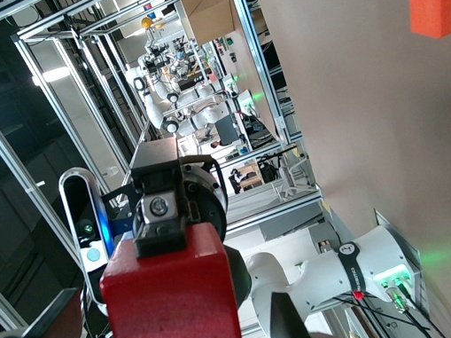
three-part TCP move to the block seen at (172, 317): left by 0.3 cm, then down by 0.6 cm, then back by 0.5 cm
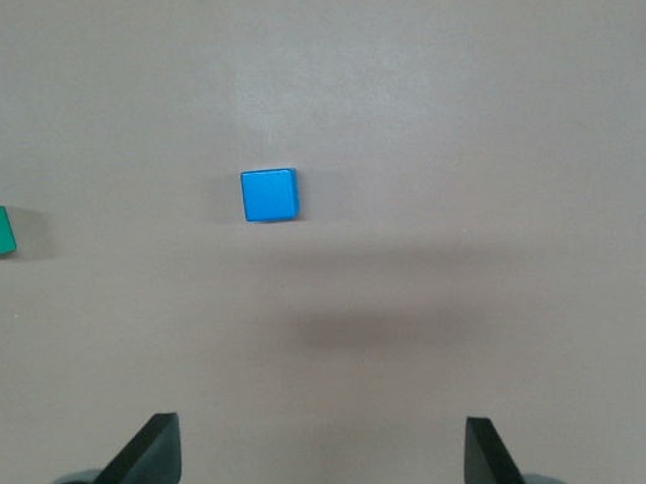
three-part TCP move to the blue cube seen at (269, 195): left by 7.6 cm, then up by 7.7 cm, then forward by 33.6 cm
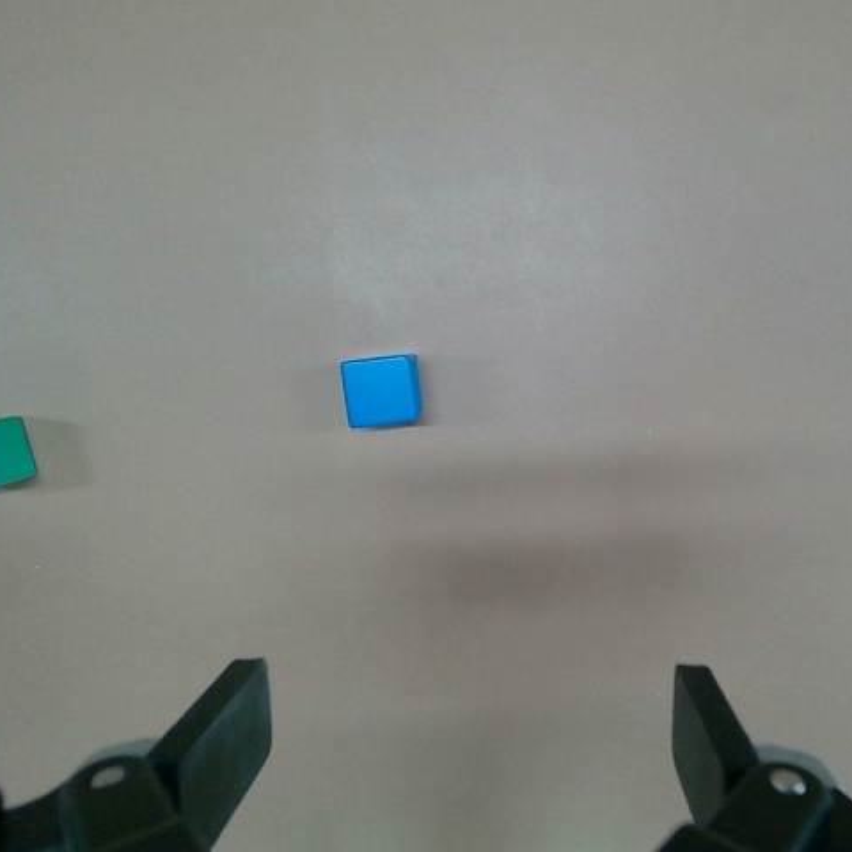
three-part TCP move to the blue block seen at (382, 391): left by 9.0 cm, then up by 4.7 cm, then forward by 35.4 cm
